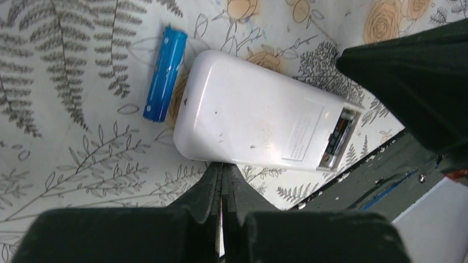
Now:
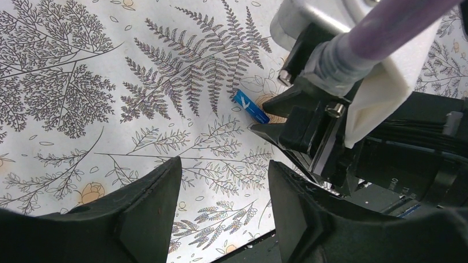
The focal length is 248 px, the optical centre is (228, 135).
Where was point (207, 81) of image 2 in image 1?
[43, 56]
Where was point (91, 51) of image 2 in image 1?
out of view
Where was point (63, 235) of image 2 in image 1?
on the gripper
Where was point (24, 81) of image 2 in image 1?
out of view
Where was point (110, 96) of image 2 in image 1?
out of view
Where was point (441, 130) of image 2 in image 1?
moved
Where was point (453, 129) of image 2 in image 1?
moved
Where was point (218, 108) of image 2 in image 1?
[86, 114]
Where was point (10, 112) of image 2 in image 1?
out of view
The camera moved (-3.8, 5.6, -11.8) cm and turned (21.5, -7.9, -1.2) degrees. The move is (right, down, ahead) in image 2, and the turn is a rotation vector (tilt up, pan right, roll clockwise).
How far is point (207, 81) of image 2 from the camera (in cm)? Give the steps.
In image 1: (43, 56)
Lens distortion: small
With the camera's turn undone = (43, 56) rotated by (-21.5, 7.9, 1.2) degrees = (99, 151)
Shift in x = 99 − 207 = -108 px
Pixels from centre = 99 − 228 = -129 px
Depth = (focal length × move right − pixels from centre × move ahead) / shift = (248 × (-3.8) − (-129) × (-11.8)) / (-108) = (-942.4 − 1522.2) / (-108) = -2464.6 / (-108) = 22.8 cm
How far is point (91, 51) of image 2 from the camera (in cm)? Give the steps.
In image 1: out of view, so can't triangulate
Depth ≈ 19.5 cm
